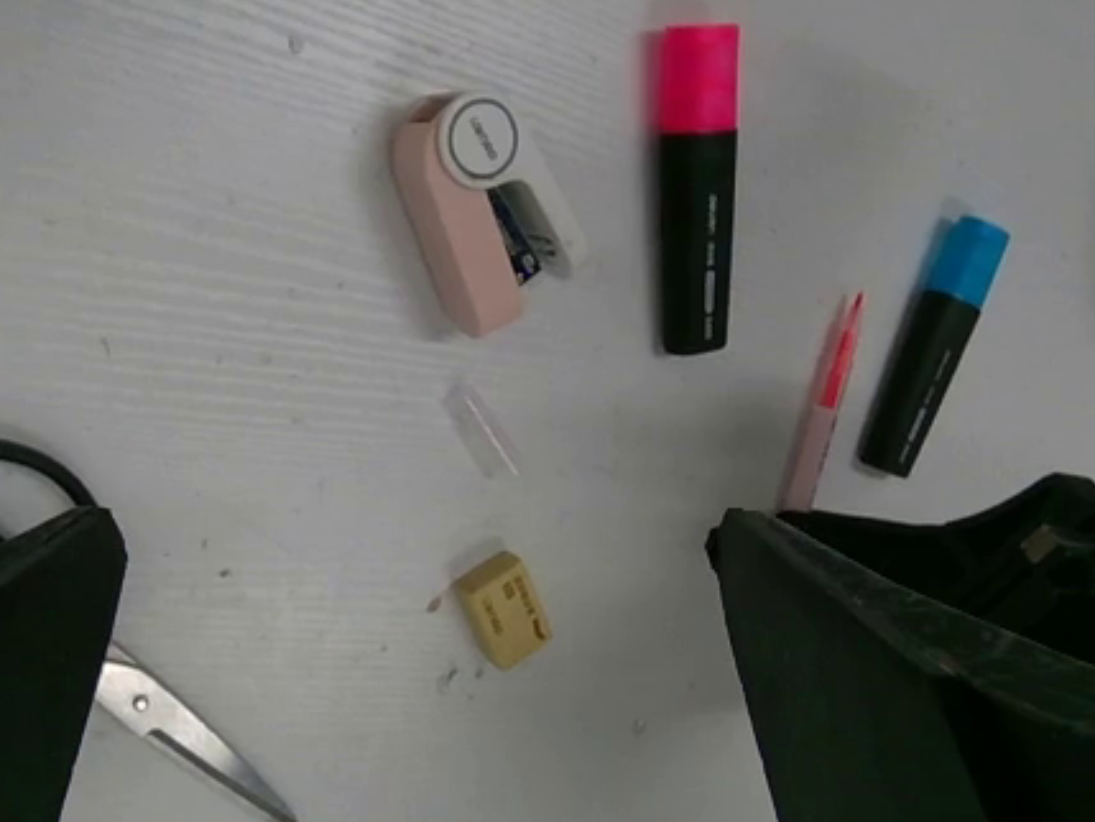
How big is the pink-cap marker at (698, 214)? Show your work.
Real span ≈ 10.3 cm
Edges: (698, 26), (698, 353)
Span in the image = 353 - 26 = 327 px
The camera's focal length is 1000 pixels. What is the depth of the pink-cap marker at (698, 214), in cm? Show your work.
Distance from the camera = focal length · real span / span in the image = 1000 · 10.3 / 327 = 31.5 cm
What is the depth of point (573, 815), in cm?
37.1
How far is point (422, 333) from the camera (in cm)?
30.0
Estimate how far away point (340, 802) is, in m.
0.32
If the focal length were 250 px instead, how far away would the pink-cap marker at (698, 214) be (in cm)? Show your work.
Distance from the camera = focal length · real span / span in the image = 250 · 10.3 / 327 = 7.9 cm
